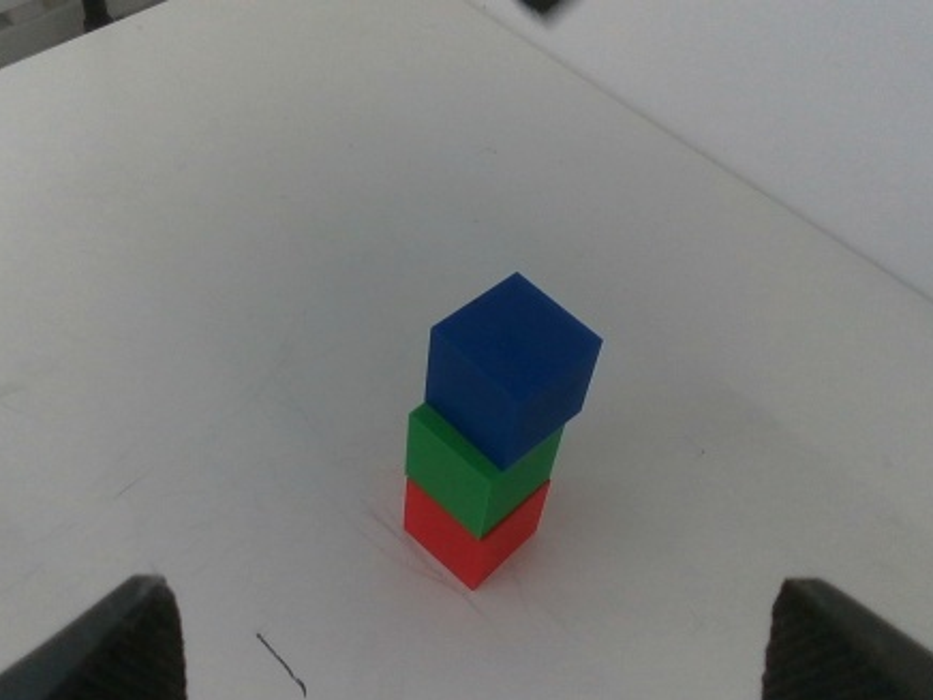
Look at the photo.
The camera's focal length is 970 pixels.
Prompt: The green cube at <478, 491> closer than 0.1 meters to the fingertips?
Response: nope

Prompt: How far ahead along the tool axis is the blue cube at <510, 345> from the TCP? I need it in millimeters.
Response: around 265 millimeters

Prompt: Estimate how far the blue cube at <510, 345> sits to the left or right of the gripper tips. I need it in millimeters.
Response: right: 25 millimeters

